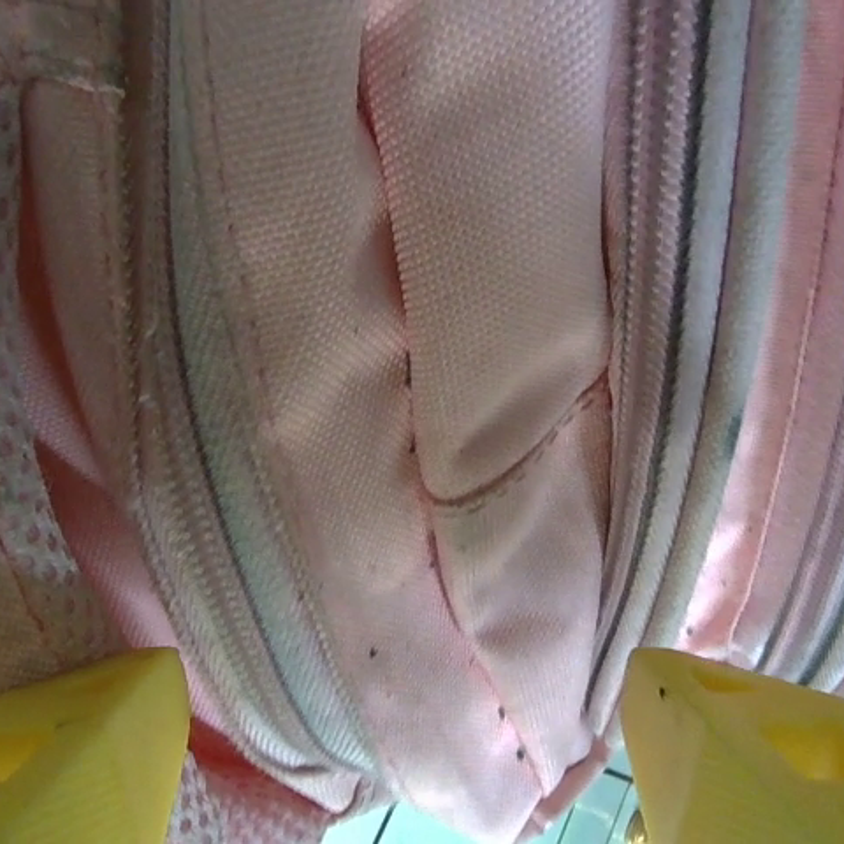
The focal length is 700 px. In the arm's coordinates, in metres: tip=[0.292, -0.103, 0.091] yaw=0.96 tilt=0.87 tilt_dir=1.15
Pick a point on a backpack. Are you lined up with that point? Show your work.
Backpack: at (401, 359)
Going straight down, the gripper lands at: (306, 627)
Offset right in the image ~ 0.015 m
Offset up in the image ~ 0.040 m
Image right, in the arm's axes = (cos(yaw), sin(yaw)) = (cos(0.96), sin(0.96)) = (0.574, 0.819)
Image up, in the arm's axes = (-sin(yaw), cos(yaw)) = (-0.819, 0.574)
Move = offset right * image right + offset up * image up = 0.015 * (0.574, 0.819) + 0.040 * (-0.819, 0.574) = (-0.024, 0.035) m
Goal = tip + move = (0.292, -0.103) + (-0.024, 0.035) = (0.268, -0.068) m
Length of the move = sqrt((-0.024)**2 + 0.035**2) = 0.042 m
Lined up (within 0.02 m)? 0.042 >= 0.02, so no
